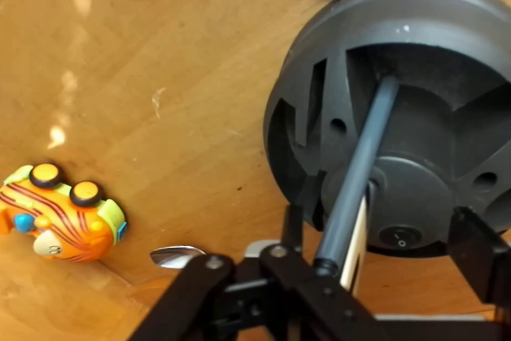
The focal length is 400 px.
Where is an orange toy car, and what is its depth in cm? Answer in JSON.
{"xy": [59, 221], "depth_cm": 39.1}
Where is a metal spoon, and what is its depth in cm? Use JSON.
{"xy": [175, 256], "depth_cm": 45.1}
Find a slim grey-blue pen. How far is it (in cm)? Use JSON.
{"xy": [359, 169], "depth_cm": 16.8}
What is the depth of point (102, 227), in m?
0.413
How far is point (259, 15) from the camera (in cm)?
24.9
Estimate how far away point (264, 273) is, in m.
0.118
